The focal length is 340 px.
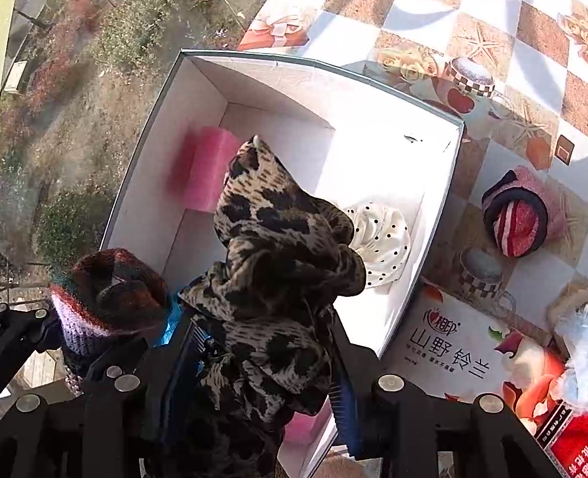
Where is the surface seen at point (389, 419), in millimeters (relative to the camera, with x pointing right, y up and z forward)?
(24, -44, 74)

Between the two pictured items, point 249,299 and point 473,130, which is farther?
point 473,130

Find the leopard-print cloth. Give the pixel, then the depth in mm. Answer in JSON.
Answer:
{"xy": [272, 272], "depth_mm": 92}

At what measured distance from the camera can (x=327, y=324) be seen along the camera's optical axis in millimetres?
105

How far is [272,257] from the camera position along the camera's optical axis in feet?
0.301

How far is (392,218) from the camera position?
0.235 meters

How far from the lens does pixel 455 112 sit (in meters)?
0.262

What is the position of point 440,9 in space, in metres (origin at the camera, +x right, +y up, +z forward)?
(0.153, 0.225, 0.263)

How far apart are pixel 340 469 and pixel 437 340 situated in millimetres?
172

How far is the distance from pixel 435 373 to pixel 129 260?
0.197 metres

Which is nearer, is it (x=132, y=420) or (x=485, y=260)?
(x=132, y=420)

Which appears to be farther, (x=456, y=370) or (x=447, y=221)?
(x=447, y=221)

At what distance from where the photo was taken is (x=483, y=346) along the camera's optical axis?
7.57 inches

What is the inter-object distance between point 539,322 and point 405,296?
17.1 centimetres

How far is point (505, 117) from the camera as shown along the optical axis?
9.87 inches

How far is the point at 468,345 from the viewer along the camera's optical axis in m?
0.195

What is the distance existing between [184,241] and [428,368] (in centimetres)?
23.4

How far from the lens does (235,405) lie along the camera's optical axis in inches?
3.69
